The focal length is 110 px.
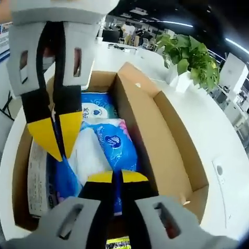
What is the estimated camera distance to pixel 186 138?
228 mm

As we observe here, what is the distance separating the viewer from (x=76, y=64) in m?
0.074

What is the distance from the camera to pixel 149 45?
14.088 feet

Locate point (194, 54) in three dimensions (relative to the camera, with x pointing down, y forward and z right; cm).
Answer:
(-29.8, 32.9, 31.3)

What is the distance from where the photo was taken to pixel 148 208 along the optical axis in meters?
0.047

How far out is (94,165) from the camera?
4.33 inches

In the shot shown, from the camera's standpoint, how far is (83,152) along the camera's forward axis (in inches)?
4.48

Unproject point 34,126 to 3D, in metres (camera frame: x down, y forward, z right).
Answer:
(0.001, 0.061, -0.065)

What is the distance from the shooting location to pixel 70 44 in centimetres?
6.1

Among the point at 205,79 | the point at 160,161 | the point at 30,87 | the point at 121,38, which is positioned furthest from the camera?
the point at 121,38

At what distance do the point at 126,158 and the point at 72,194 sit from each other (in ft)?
0.238

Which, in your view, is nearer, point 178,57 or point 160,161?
point 160,161

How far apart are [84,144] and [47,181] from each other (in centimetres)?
6.8

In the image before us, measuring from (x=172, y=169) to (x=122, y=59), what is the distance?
2.374 ft

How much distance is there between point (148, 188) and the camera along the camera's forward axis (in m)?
0.070

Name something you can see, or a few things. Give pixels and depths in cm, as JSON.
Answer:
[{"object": "flat white printed packet", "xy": [35, 176], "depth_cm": 8.6}, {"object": "potted plant", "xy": [186, 57], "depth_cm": 35.0}, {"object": "open cardboard shoe box", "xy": [158, 150], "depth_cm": 14.8}]

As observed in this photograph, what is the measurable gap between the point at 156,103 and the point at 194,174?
9.02 inches
